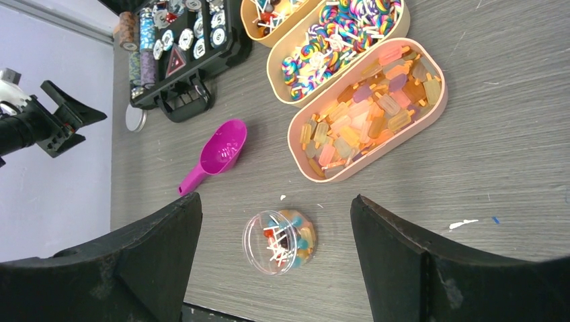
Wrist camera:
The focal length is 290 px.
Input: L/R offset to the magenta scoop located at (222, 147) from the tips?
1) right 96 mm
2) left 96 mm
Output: 2) left 96 mm
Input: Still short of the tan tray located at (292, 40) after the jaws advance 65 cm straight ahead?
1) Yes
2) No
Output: 2) No
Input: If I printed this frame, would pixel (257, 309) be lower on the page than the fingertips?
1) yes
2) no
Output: 1) yes
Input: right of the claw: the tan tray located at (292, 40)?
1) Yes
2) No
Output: 1) Yes
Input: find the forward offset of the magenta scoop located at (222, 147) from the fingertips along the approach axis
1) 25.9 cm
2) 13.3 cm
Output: 1) 25.9 cm
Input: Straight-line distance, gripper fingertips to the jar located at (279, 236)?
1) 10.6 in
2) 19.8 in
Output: 1) 10.6 in
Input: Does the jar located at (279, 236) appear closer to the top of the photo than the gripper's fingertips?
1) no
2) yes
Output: 1) no
